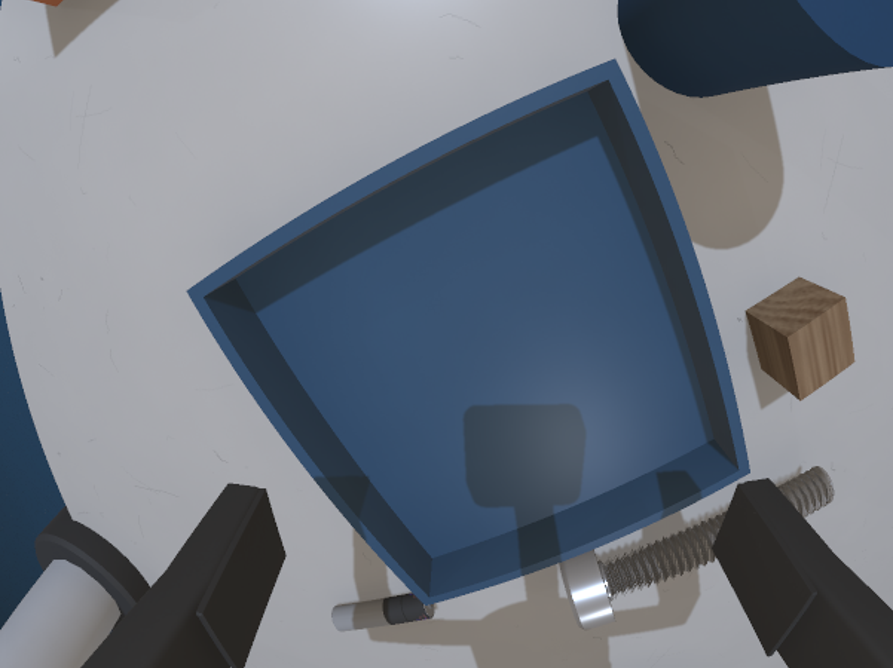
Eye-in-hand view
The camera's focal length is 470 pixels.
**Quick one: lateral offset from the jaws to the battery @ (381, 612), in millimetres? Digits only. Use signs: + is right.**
-51

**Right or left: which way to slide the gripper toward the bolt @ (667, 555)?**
right

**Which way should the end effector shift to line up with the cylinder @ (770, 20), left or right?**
right

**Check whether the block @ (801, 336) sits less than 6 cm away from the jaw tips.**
No

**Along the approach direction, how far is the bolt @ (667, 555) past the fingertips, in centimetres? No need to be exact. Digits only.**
5

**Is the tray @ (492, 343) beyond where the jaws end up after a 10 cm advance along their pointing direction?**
No

